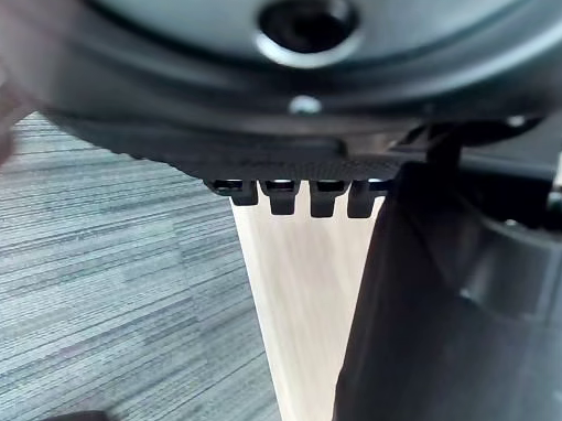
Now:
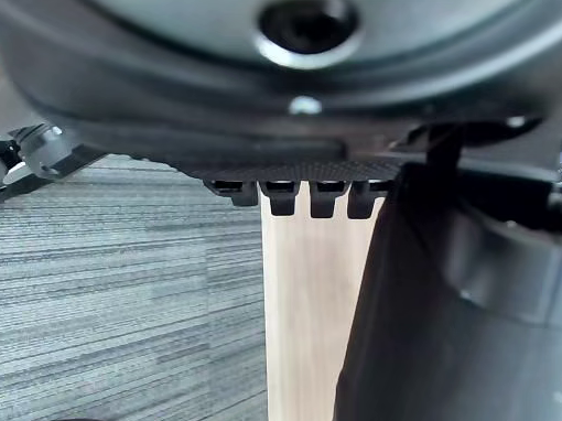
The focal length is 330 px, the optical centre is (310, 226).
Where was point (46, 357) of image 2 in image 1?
[23, 357]
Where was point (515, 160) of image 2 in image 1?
moved
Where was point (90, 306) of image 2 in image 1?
[59, 299]
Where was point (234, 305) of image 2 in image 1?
[215, 276]
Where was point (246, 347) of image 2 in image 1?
[236, 314]
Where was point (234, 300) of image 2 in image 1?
[214, 270]
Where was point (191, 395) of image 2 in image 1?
[188, 369]
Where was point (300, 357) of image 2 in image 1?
[291, 313]
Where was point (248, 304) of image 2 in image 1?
[230, 272]
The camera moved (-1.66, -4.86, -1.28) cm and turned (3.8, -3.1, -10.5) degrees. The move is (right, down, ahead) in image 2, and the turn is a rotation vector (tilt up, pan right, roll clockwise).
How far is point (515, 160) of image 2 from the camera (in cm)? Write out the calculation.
Match in image 1: it moved, so can't triangulate
Depth by eye ≈ 4.9 cm
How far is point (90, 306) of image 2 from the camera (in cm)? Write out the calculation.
Match in image 1: (59, 299)
Lens distortion: small
Without the rotation = (59, 299) rotated by (-3.8, 3.1, 10.5) degrees = (73, 274)
Shift in y = 274 - 306 = -32 px
Pixels from centre = 274 - 226 = 48 px
Depth = (focal length * move down - pixels from centre * move ahead) / shift = (330 * (-4.86) - 48 * (-1.28)) / (-32) = (-1603.8 - (-61.44)) / (-32) = -1542.36 / (-32) = 48.2 cm
